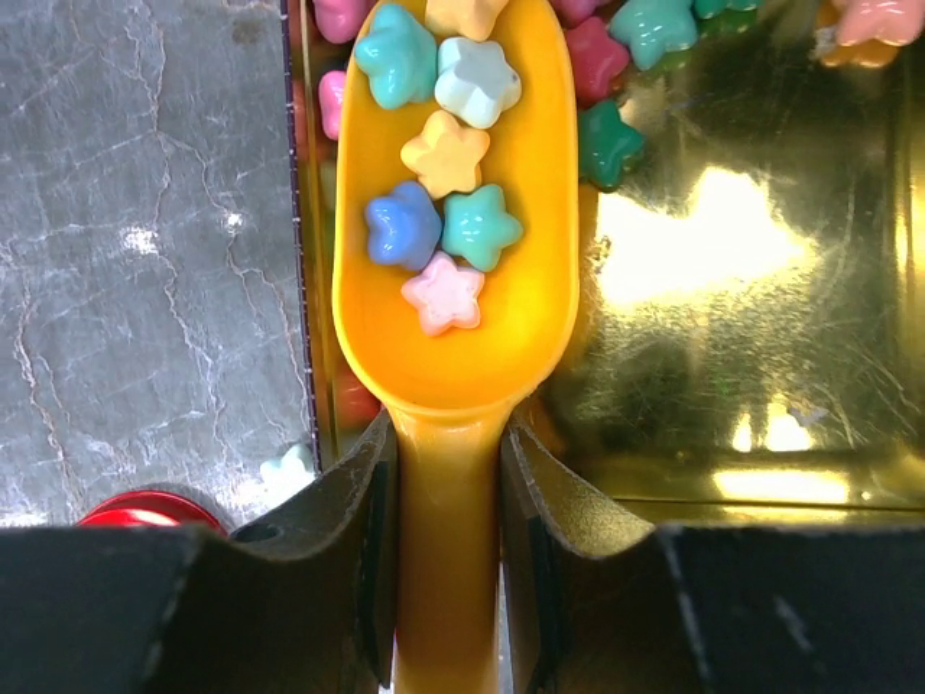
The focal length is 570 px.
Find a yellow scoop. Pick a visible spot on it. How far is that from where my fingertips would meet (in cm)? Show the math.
Where the fingertips would meet: at (452, 427), depth ≈ 14.9 cm
Yellow scoop: at (451, 389), depth ≈ 13.0 cm
Ahead = object depth - fingertip depth = 13.0 - 14.9 = -1.9 cm
Right of the fingertips ≈ 0.0 cm
Down from the fingertips ≈ -1.1 cm
Distance = √(ahead² + right² + down²) = √((-1.9)² + 0.0² + (-1.1)²) = 2.2 cm
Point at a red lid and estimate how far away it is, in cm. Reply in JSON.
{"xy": [146, 506], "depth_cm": 20.0}
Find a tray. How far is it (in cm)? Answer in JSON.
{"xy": [740, 375], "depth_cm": 18.8}
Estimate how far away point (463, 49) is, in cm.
13.7
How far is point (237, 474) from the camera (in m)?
0.20
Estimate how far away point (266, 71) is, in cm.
19.5
